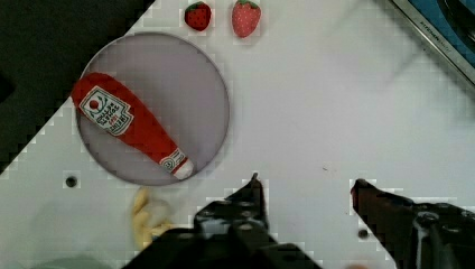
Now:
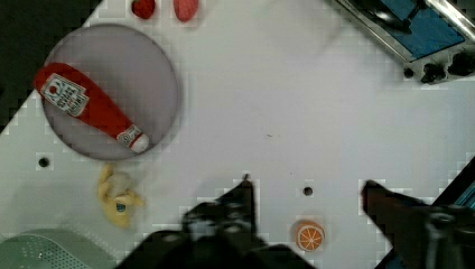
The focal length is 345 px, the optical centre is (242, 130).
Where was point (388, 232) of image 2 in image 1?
on the gripper
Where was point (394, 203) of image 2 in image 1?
on the gripper
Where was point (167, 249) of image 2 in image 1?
on the gripper
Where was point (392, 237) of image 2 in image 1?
on the gripper
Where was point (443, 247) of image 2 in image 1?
on the gripper
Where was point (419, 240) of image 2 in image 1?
on the gripper
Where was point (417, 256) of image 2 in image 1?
on the gripper
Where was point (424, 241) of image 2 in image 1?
on the gripper
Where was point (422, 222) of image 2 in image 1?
on the gripper
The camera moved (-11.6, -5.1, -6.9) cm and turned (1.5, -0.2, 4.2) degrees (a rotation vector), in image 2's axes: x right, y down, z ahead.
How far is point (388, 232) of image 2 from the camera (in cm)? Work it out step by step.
Match in image 1: it moves with the camera, so can't triangulate
Estimated depth: about 14.4 cm
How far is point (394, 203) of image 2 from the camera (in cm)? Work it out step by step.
Match in image 1: it moves with the camera, so can't triangulate
Estimated depth: about 14.1 cm
